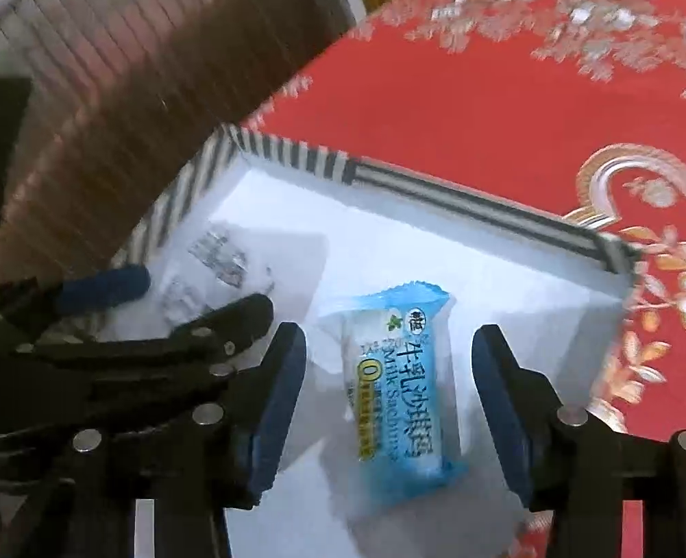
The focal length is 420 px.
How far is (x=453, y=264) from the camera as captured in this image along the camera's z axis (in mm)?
176

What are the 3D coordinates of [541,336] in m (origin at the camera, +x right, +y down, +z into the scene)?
(0.075, 0.023, 0.148)

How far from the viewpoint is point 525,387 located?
8.6 centimetres

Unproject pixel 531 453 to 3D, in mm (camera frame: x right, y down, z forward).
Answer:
(35, 34, 70)

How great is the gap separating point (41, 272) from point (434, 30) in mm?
481

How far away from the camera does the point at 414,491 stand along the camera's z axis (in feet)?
0.402

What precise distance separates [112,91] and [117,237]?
0.174m

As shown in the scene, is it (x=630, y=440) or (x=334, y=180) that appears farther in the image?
(x=334, y=180)

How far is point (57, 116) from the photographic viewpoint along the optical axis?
0.346m

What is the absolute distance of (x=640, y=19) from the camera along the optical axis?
0.206 meters

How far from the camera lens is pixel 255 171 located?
0.835 ft

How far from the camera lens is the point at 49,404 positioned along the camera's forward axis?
0.085 meters

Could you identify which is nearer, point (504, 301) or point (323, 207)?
point (504, 301)

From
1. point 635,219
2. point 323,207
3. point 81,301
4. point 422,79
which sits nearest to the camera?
point 635,219

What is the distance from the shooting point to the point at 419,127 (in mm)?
227

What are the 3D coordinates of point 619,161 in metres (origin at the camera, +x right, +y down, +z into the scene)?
(0.135, -0.055, 0.169)

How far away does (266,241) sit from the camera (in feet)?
0.733

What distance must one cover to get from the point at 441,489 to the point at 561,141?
17.3 cm

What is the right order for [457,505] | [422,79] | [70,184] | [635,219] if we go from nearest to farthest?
[457,505], [635,219], [422,79], [70,184]

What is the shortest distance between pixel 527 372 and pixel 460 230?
89mm

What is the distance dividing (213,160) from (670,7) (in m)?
0.359

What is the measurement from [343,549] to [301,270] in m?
0.129

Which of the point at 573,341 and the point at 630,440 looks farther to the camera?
the point at 573,341
